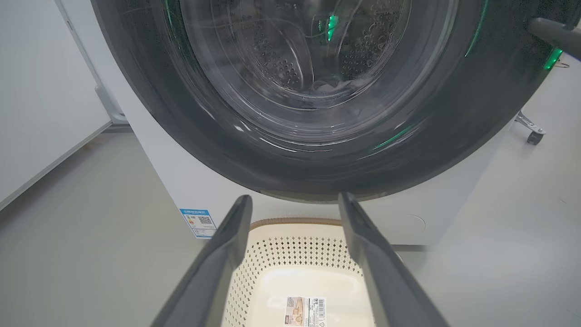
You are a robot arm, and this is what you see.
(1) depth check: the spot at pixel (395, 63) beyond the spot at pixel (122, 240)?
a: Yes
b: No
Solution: b
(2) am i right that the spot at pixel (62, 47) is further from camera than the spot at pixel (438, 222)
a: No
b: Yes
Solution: b
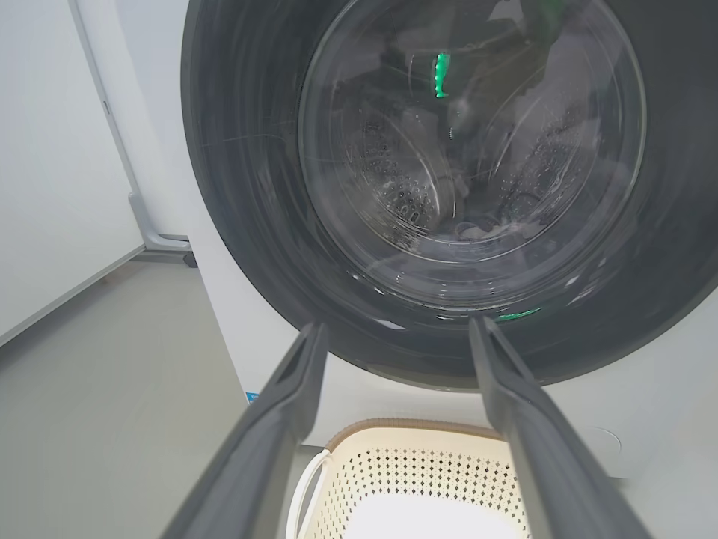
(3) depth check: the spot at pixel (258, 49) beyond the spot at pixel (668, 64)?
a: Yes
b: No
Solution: a
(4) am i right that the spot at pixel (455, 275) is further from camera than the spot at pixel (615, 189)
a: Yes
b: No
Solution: a
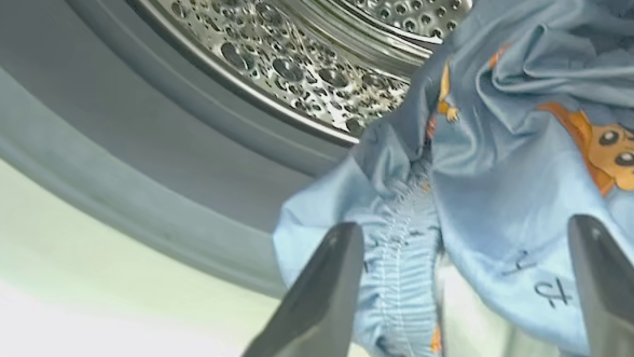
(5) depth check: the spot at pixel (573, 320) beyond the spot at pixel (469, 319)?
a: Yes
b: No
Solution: b
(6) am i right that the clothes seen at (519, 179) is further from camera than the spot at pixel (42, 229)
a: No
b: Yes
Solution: a
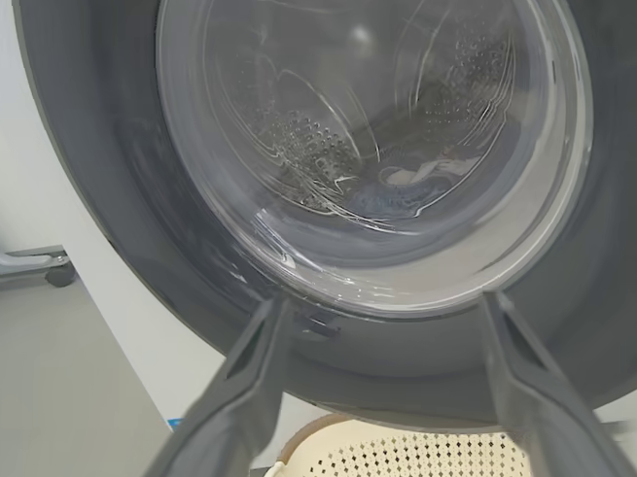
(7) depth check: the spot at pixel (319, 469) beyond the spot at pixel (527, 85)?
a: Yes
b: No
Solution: a
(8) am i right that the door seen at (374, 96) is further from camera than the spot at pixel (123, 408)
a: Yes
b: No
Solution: b
